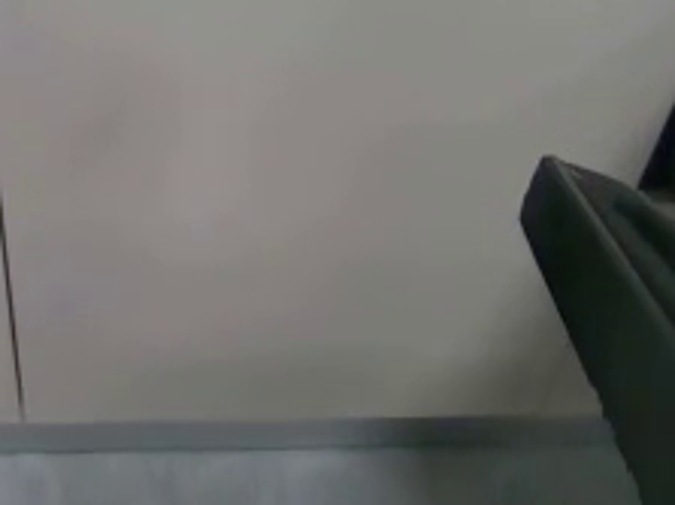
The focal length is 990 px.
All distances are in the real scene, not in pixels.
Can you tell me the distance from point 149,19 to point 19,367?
0.962ft

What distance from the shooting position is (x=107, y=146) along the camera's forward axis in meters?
0.562

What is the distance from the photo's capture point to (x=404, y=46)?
560mm

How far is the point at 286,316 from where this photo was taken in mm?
691

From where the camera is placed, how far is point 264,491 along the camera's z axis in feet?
2.796

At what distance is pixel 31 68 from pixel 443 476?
53.5 cm

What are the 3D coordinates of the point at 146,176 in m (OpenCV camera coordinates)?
(-0.113, -0.045, 0.585)

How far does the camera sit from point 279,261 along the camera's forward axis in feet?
2.149

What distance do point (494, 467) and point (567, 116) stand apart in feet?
1.282

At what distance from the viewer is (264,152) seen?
59.0 centimetres

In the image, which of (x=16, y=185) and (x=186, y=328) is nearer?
(x=16, y=185)

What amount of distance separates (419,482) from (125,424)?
252mm

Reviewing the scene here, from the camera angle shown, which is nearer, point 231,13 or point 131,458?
point 231,13

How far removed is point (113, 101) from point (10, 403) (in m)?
0.280

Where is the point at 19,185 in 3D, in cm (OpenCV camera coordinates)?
(-18.7, -4.0, 56.9)

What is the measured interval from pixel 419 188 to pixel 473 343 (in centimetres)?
15.8

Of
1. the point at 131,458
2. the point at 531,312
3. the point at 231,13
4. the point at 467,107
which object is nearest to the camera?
the point at 231,13

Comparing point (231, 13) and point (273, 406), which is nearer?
point (231, 13)

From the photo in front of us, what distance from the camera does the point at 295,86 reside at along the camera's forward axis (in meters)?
0.561

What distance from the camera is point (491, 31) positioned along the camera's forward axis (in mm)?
564

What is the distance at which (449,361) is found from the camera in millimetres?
755

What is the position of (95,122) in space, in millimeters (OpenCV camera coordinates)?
(-136, -73, 549)

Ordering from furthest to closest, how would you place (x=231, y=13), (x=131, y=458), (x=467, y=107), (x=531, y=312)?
(x=131, y=458), (x=531, y=312), (x=467, y=107), (x=231, y=13)
